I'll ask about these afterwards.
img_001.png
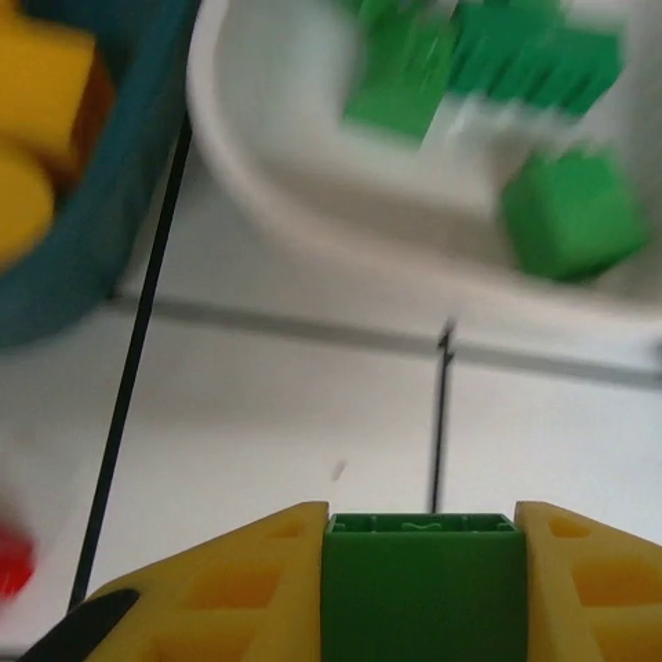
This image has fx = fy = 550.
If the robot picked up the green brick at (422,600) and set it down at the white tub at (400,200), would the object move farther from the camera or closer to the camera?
farther

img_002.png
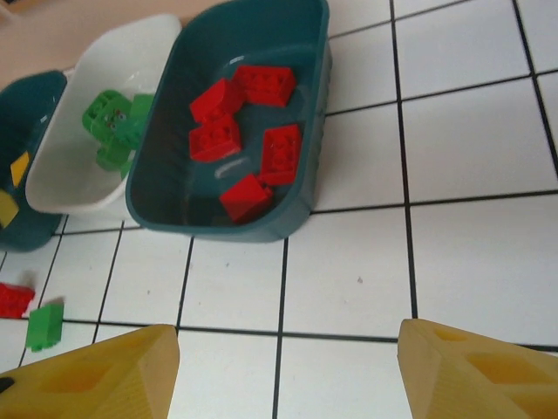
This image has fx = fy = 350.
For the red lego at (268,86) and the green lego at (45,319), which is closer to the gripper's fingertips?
the red lego

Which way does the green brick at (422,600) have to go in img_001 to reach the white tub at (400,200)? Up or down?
up

